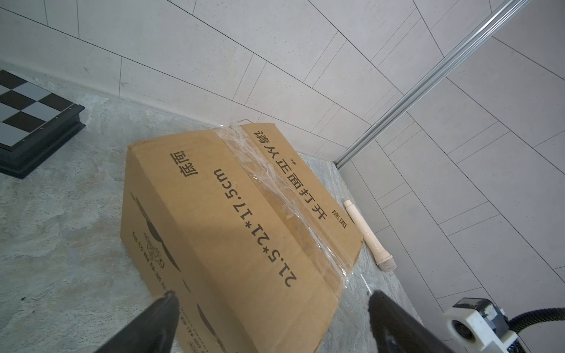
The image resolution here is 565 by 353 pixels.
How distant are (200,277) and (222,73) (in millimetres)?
455

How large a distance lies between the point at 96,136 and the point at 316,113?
0.566m

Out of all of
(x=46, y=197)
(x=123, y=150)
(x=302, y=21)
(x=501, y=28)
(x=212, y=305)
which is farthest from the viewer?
(x=501, y=28)

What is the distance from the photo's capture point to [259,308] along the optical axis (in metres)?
0.146

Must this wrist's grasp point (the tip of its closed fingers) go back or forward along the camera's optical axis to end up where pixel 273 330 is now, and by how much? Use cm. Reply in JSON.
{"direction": "forward", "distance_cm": 4.9}

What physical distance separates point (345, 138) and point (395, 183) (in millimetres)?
244

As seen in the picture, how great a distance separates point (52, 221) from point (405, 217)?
2.876 feet

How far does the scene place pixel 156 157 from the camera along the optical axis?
0.537 ft

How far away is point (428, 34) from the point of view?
21.11 inches

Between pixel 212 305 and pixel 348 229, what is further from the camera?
pixel 348 229

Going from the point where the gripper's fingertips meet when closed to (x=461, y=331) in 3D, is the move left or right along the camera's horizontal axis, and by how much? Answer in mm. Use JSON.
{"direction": "right", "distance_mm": 211}

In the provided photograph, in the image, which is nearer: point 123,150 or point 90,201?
point 90,201

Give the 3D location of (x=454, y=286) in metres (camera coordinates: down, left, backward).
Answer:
(0.273, -0.540, -0.580)

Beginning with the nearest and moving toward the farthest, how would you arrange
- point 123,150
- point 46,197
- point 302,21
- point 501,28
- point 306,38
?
1. point 46,197
2. point 123,150
3. point 302,21
4. point 306,38
5. point 501,28

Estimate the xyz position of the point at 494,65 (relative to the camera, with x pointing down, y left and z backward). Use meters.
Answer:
(-0.321, -0.620, -0.549)

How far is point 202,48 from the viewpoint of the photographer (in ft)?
1.363

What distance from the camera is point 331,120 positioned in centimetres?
69.9

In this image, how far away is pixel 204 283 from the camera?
0.480ft

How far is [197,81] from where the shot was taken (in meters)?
0.462

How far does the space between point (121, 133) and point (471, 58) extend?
94.8 centimetres

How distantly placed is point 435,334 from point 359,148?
0.641 m

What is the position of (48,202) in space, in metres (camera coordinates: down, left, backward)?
(0.016, 0.297, -0.257)

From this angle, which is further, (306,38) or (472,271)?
(472,271)

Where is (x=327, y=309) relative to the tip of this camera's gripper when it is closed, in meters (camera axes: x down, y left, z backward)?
(0.052, -0.050, -0.082)

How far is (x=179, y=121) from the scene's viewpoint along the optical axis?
474mm

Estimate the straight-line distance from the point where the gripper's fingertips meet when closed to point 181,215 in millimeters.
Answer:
95

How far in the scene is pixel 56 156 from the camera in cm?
29.2
